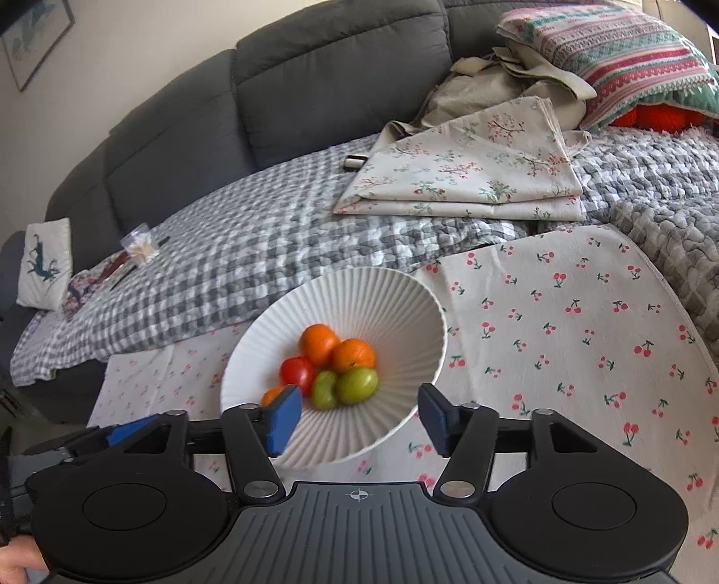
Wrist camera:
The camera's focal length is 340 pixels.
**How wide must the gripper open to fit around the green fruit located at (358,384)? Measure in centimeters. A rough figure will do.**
4 centimeters

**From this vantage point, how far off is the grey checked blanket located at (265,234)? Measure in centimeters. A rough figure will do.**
46 centimeters

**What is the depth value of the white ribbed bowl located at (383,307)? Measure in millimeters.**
323 millimeters

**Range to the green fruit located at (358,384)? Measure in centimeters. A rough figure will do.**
26 centimeters

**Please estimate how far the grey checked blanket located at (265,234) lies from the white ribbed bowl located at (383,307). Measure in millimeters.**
236 millimeters

